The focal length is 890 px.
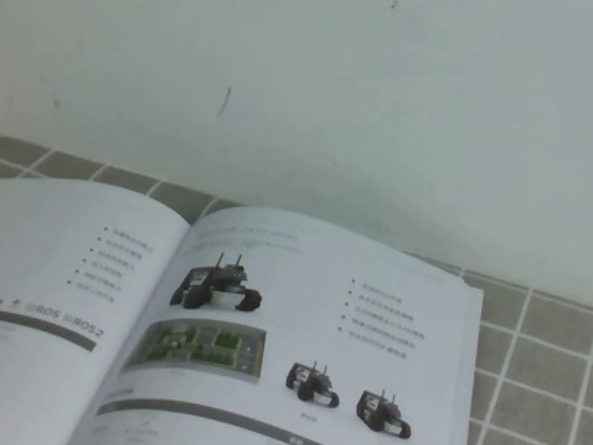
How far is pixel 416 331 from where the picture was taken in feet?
1.827

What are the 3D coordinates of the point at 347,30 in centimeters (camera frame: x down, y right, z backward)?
(-12.0, 3.1, -54.9)

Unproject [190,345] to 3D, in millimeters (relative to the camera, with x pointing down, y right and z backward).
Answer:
(71, -61, -516)

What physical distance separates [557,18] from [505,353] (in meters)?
0.216

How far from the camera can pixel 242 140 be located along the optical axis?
645 mm

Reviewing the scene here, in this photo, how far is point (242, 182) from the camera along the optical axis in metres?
0.672

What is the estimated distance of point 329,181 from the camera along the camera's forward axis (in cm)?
63.6

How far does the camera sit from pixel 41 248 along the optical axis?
588 millimetres

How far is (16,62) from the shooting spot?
26.90 inches

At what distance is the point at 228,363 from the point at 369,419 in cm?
8.4

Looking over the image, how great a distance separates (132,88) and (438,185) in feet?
0.770

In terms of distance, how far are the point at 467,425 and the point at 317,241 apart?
0.151 m

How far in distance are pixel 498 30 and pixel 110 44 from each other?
0.280m

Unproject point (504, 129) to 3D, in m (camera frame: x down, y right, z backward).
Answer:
(-0.058, 0.130, -0.550)

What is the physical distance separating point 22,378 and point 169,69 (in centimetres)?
23.8

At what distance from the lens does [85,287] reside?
0.563m

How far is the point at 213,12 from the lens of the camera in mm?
581

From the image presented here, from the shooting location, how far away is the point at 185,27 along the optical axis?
599mm
